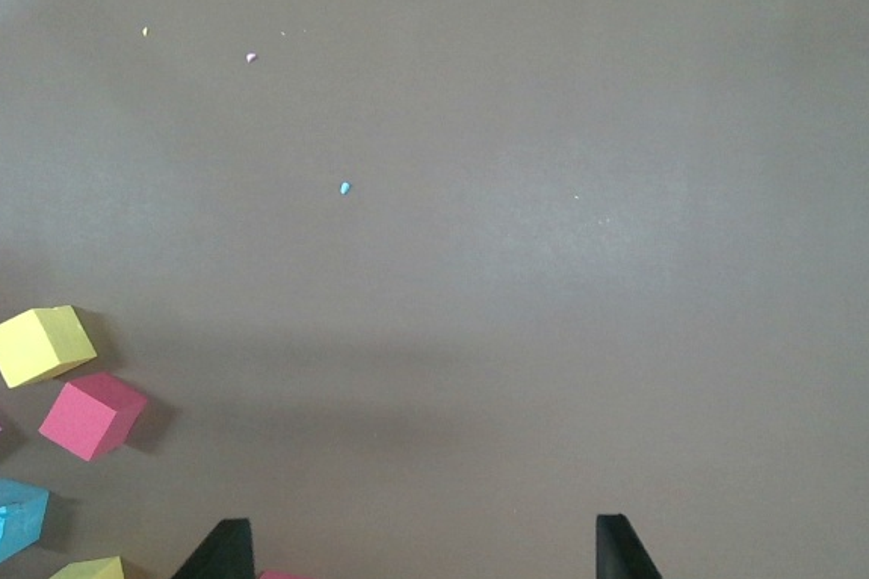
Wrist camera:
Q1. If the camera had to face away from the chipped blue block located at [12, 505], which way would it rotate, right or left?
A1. right

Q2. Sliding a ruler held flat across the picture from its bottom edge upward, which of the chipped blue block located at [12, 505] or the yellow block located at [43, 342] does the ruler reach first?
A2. the chipped blue block

